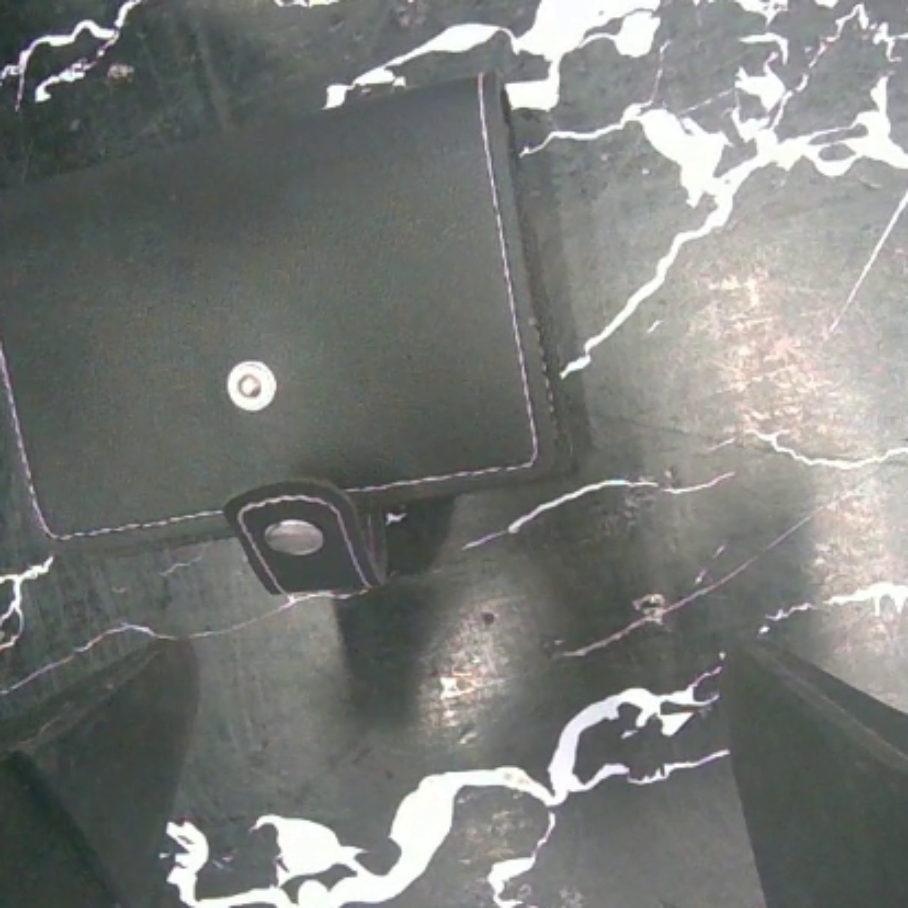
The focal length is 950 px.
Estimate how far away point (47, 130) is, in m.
0.198
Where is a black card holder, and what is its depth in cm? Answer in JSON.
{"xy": [257, 290], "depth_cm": 17.1}
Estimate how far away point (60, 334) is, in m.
0.178
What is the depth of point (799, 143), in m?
0.173
